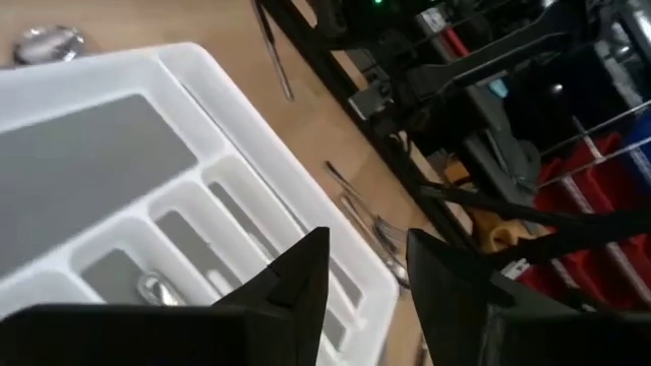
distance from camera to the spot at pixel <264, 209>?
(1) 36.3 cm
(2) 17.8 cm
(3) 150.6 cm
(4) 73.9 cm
1
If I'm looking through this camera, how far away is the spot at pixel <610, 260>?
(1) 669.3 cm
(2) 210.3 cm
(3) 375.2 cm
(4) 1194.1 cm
2
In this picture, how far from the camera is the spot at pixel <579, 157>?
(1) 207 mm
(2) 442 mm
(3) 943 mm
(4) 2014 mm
4
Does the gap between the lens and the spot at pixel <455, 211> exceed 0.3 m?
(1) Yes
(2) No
1
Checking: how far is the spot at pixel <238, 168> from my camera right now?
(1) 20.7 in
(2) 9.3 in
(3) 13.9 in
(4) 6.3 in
3
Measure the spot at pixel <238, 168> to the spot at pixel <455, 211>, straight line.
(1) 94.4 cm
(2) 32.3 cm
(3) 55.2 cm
3
